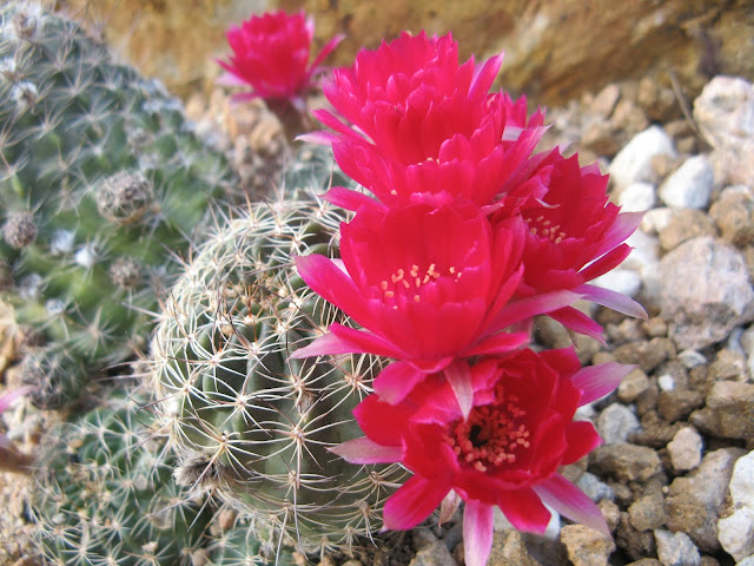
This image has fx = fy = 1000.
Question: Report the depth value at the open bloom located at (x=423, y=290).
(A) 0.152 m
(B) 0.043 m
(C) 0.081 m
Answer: (A) 0.152 m

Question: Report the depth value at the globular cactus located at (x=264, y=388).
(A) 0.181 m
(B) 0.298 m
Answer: (A) 0.181 m

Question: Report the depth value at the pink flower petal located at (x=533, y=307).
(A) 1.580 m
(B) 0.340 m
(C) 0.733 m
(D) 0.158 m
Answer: (D) 0.158 m

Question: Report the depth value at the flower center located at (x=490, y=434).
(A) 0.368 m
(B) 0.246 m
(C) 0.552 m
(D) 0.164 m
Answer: (D) 0.164 m

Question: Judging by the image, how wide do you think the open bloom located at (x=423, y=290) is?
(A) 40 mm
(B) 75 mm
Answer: (A) 40 mm

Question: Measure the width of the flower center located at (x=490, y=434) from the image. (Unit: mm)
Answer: 13 mm

